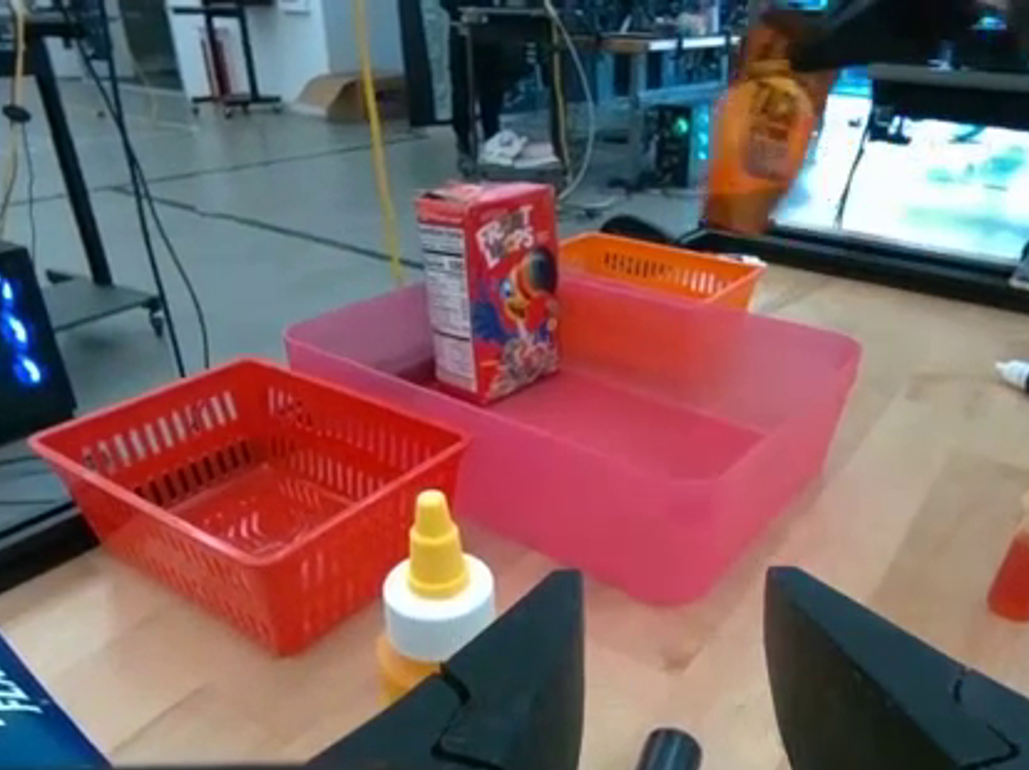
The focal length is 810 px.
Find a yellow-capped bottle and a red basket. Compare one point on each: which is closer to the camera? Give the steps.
Yellow-capped bottle: pixel (443, 582), depth: about 19.0 cm
Red basket: pixel (244, 480), depth: about 40.4 cm
Compare the depths: 19.0 < 40.4
Closer to the camera: yellow-capped bottle
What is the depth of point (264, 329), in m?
2.675
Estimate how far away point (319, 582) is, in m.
0.294
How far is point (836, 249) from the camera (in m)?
0.760
